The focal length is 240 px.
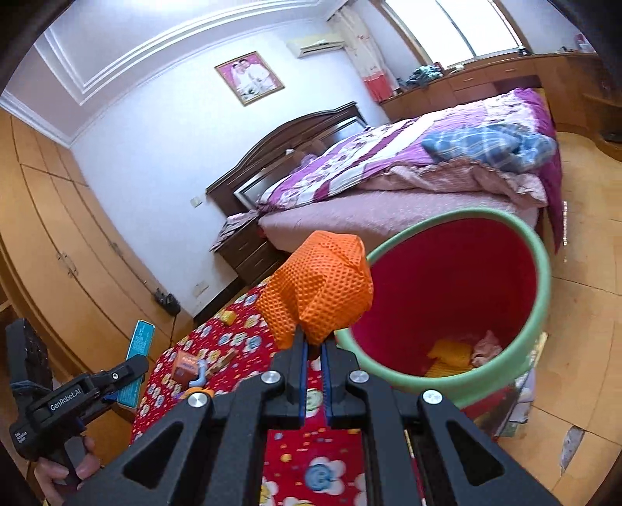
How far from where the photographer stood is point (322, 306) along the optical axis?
10.2cm

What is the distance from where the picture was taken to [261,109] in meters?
2.078

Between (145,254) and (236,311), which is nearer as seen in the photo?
(236,311)

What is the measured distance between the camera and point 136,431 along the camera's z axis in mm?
334

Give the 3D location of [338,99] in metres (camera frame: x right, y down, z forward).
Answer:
(0.335, -2.136, 2.425)

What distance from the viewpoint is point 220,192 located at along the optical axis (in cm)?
205.5

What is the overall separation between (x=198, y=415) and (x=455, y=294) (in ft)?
1.285

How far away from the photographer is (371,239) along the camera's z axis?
775 mm

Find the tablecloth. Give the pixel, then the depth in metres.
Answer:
(311,459), 0.163 metres

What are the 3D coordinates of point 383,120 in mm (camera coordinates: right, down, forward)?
(1007, -2102, 2763)

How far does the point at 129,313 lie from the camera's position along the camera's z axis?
1.076m

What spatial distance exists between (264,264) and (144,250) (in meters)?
1.186

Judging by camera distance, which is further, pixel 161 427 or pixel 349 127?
pixel 349 127

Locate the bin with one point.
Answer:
(540,311)

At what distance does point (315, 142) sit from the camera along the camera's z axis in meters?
2.307

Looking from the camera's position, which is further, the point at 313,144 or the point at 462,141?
the point at 313,144

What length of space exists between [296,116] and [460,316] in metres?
2.635

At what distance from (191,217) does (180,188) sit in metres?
0.307

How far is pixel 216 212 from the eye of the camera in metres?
2.101
